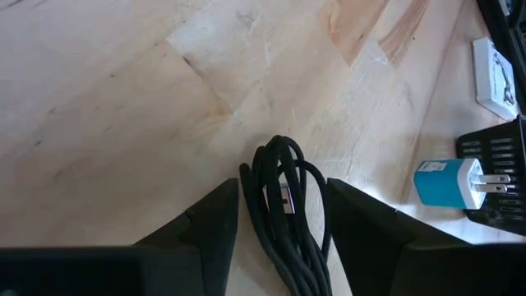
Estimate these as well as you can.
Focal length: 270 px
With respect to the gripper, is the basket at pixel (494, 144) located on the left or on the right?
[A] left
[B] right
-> B
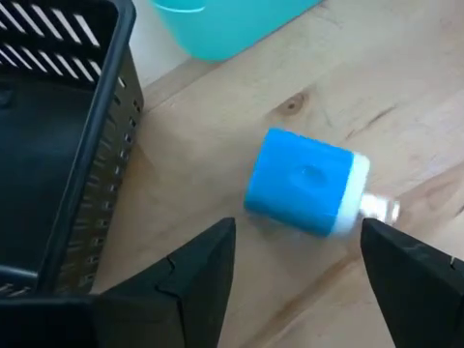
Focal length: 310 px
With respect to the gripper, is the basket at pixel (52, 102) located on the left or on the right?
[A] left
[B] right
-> A
